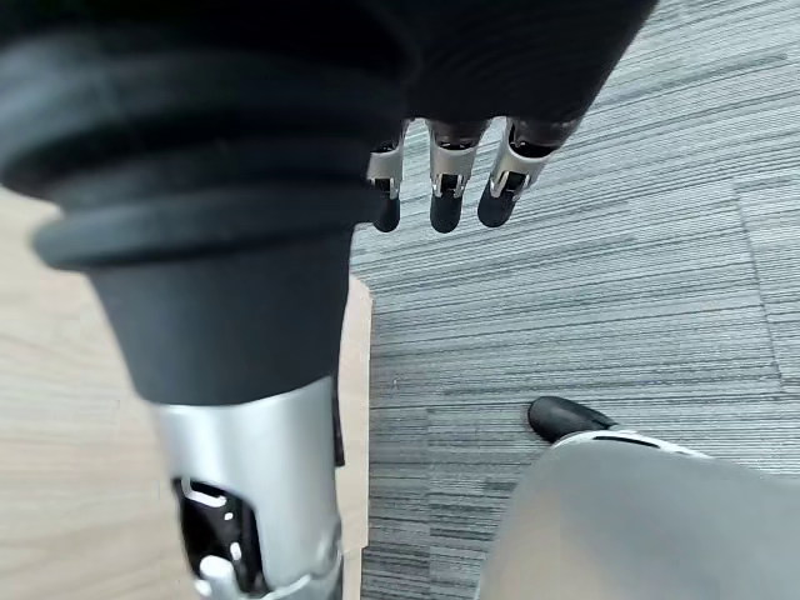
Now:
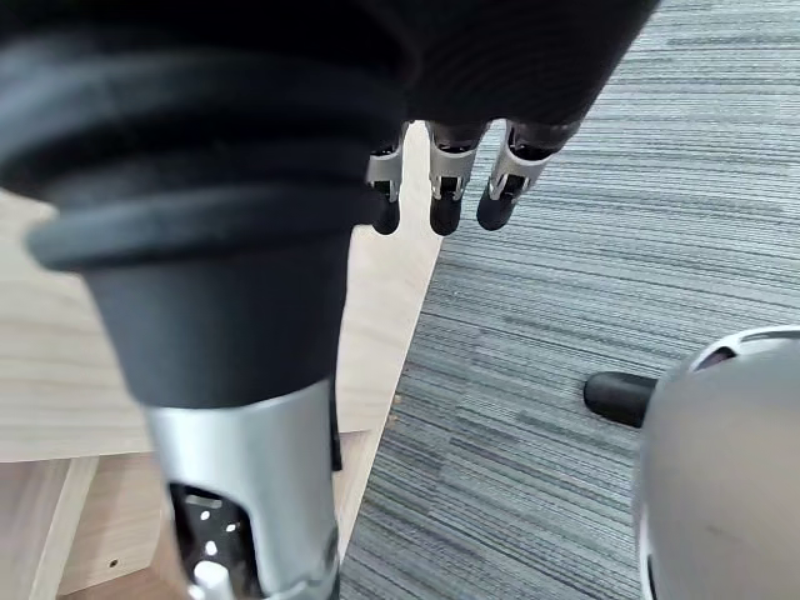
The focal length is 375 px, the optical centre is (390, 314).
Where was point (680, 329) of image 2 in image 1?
[592, 360]
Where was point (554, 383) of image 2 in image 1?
[505, 441]
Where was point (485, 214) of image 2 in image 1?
on the gripper
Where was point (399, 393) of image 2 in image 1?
[369, 497]
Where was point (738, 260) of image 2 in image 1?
[613, 289]
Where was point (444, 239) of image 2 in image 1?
[372, 334]
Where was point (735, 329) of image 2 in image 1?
[634, 347]
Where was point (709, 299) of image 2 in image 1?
[604, 328]
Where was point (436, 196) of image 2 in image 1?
on the gripper
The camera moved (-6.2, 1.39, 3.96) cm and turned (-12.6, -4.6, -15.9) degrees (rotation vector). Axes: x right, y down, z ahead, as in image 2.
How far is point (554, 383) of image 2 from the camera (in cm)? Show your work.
Match in image 1: (505, 441)
Lens distortion: small
Corrected for the turn = (505, 441) rotated by (12.6, 4.6, 15.9) degrees = (504, 386)
Shift in x = 504 - 554 = -50 px
Pixels from centre = 504 - 390 = 114 px
Depth = (focal length * move right - pixels from centre * move ahead) / shift = (375 * (-6.2) - 114 * 3.96) / (-50) = (-2325 - 451.44) / (-50) = -2776.44 / (-50) = 55.5 cm
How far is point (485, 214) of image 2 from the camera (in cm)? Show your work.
Match in image 1: it moves with the camera, so can't triangulate
Depth ≈ 18.5 cm
